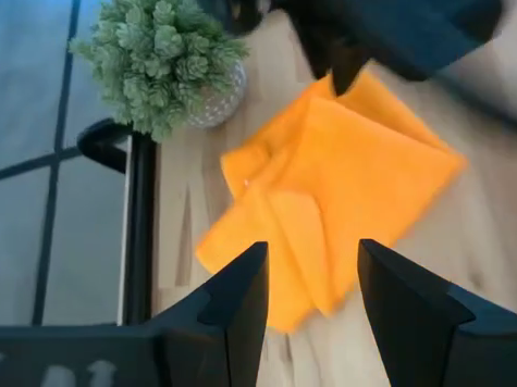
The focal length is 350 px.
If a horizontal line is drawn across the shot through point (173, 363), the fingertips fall above it.
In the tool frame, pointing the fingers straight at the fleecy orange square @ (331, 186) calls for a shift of 1.4 inches to the right and 1.7 inches down.
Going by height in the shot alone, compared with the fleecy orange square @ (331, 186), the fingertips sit lower.
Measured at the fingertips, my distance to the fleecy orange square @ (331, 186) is 7.9 inches.
